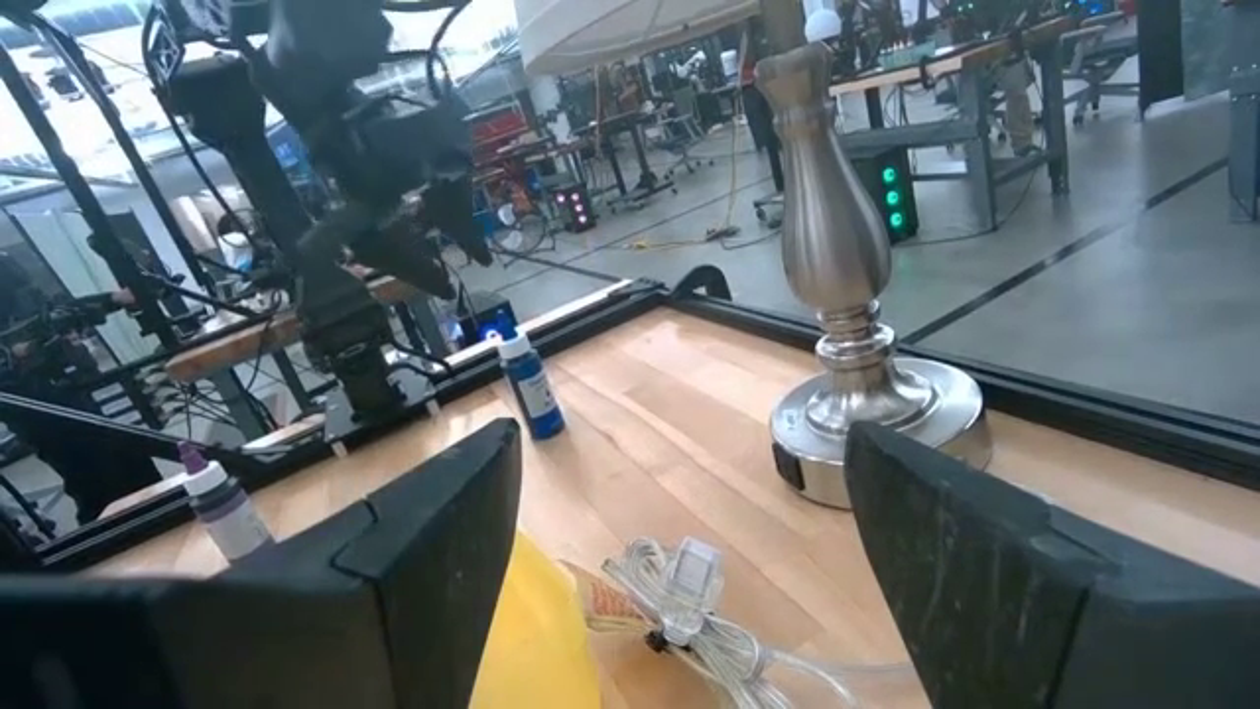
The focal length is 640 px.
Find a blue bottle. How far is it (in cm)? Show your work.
Pixel: (518, 355)
Opposite edges: (511, 340), (552, 436)
Size in pixels = √((552 − 511)² + (436 − 340)²) = 104 px
Real size ≈ 9.5 cm
Distance = focal length × real size / size in pixels = 640 × 9.5 / 104 = 58.5 cm
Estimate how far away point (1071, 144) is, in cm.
379.0
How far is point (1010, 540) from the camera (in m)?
0.07
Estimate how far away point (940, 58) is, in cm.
284.4
